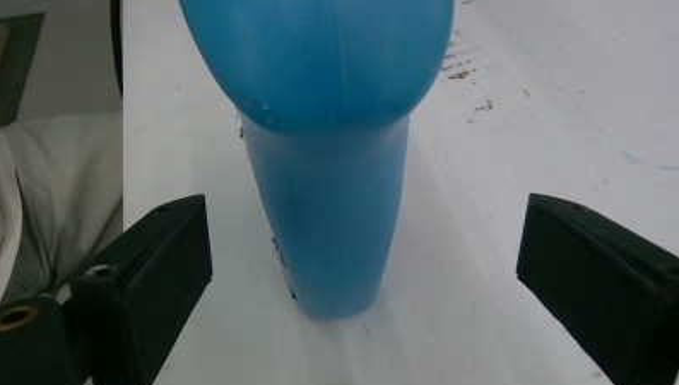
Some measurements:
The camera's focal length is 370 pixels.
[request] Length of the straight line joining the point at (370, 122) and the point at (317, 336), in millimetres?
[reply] Just about 143 millimetres.
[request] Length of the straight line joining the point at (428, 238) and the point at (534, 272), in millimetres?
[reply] Just about 113 millimetres.
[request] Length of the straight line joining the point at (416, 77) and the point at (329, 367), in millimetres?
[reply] Just about 150 millimetres.
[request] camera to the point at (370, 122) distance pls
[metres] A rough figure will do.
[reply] Close to 0.06 metres.
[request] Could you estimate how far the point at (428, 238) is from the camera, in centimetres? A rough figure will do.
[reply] 21 centimetres from the camera.
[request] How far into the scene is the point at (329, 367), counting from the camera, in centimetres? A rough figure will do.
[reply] Maybe 17 centimetres.
